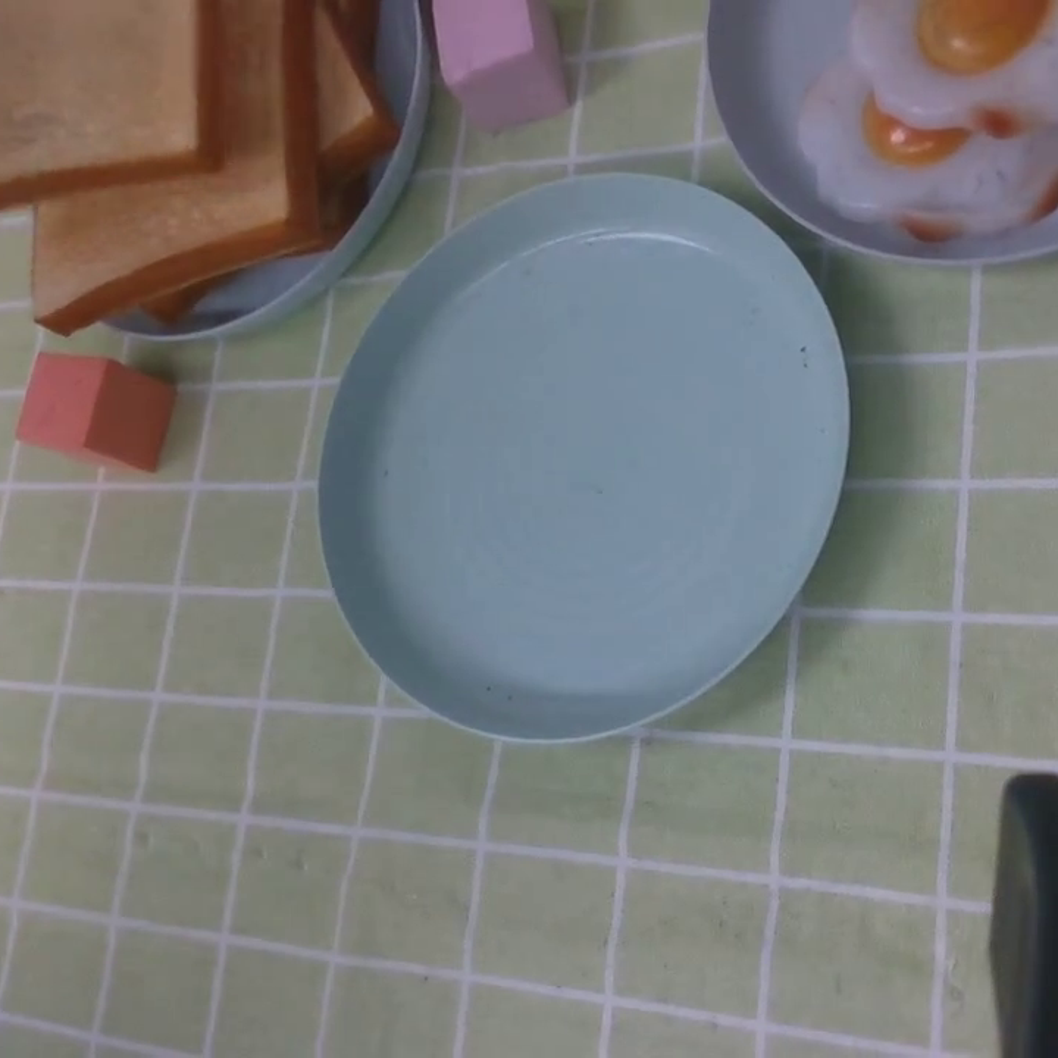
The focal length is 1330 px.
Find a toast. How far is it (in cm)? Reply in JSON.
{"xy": [80, 112], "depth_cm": 44.0}
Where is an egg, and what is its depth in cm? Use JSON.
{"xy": [941, 181], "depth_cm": 40.0}
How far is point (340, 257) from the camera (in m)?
0.477
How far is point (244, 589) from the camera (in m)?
0.480
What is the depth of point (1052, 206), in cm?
38.8
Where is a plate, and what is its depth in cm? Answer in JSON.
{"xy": [582, 472], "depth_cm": 43.3}
